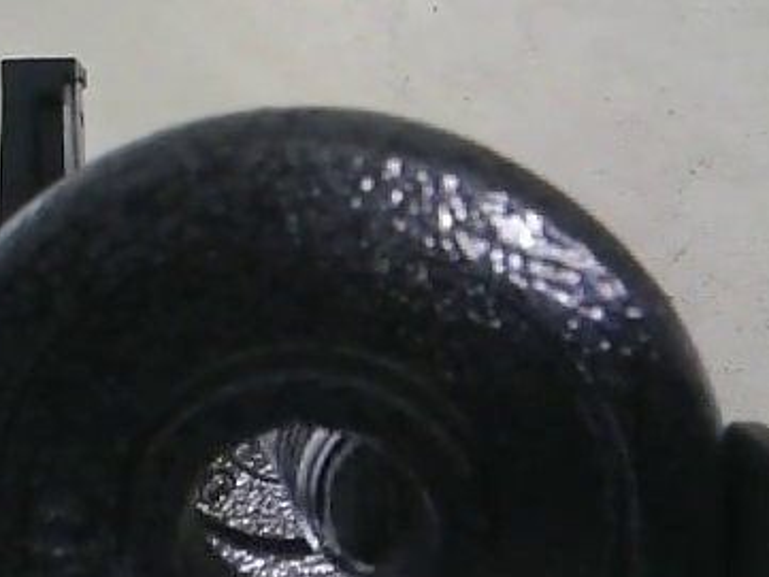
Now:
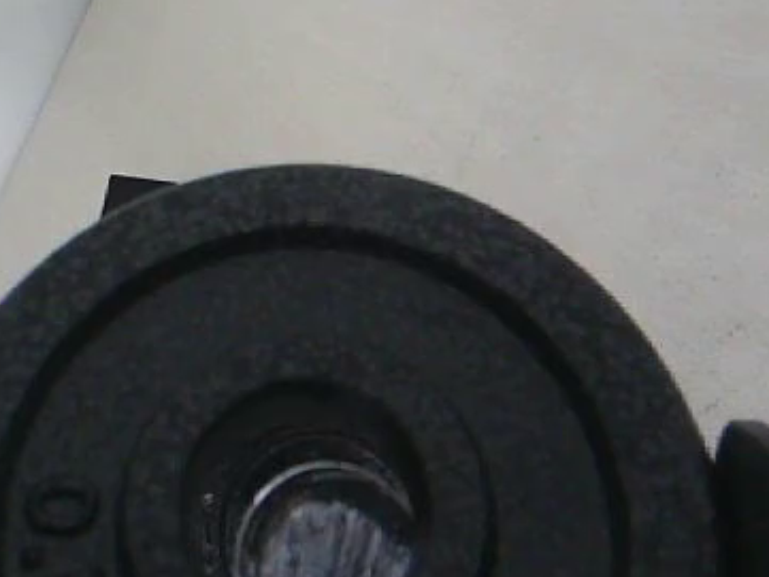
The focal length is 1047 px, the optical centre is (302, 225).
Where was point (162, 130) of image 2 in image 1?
[88, 30]
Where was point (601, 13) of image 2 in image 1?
out of view
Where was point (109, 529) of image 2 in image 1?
moved
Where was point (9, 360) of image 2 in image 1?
moved
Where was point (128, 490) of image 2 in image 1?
moved
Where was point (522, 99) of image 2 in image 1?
out of view
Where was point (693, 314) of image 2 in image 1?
[652, 155]
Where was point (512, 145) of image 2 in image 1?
out of view
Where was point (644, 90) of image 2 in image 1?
out of view
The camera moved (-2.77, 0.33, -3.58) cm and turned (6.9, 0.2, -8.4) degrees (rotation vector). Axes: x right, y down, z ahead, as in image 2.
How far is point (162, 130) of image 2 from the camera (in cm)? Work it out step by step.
Same point in image 1: (88, 30)
Lens distortion: small
With the camera's turn undone = (88, 30) rotated by (-6.9, -0.2, 8.4) degrees = (109, 129)
Parallax in x = 109 − 162 = -53 px
Pixels from centre = 109 − 302 = -193 px
Depth = (focal length × move right − pixels from centre × move ahead) ÷ parallax = (1047 × (-2.77) − (-193) × (-3.58)) ÷ (-53) = (-2900.19 − 690.94) ÷ (-53) = -3591.13 ÷ (-53) = 67.8 cm
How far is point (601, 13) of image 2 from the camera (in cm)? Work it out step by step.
Same point in image 1: out of view, so can't triangulate
Depth by eye ≈ 44.6 cm
